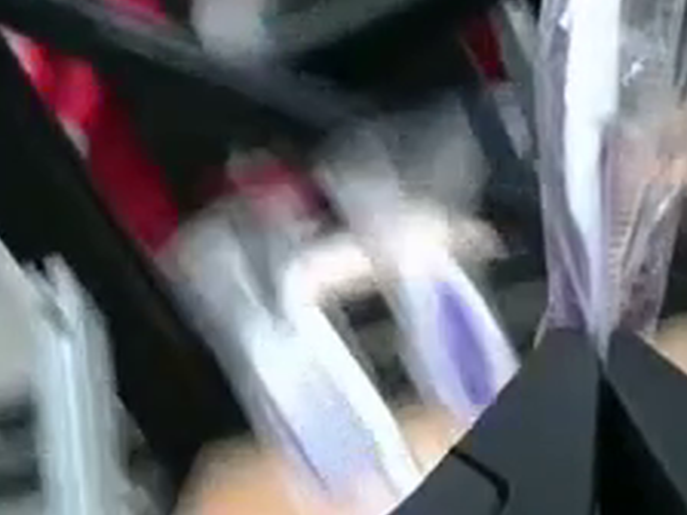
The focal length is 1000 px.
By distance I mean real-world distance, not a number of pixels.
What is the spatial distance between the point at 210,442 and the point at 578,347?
37.8 cm

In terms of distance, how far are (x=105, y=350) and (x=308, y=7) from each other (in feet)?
1.366

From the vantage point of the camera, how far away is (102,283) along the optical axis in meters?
0.425

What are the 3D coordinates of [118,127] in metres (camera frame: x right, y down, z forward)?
(-0.310, -0.185, 1.449)

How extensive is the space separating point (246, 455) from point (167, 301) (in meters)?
0.074

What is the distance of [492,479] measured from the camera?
0.070 meters

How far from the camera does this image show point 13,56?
1.258 feet

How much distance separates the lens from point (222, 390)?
18.18 inches

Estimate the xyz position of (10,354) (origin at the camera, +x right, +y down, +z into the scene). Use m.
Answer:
(-0.880, 0.255, 2.859)

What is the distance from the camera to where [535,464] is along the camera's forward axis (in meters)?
0.073

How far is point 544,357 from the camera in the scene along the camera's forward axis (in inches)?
3.74

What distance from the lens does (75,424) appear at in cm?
40.4

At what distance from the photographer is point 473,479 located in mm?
71

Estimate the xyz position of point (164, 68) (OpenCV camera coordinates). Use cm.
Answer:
(-6.2, -6.7, 35.9)

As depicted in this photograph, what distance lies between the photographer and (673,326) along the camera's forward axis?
378 mm

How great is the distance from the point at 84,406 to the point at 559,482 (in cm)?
35.8
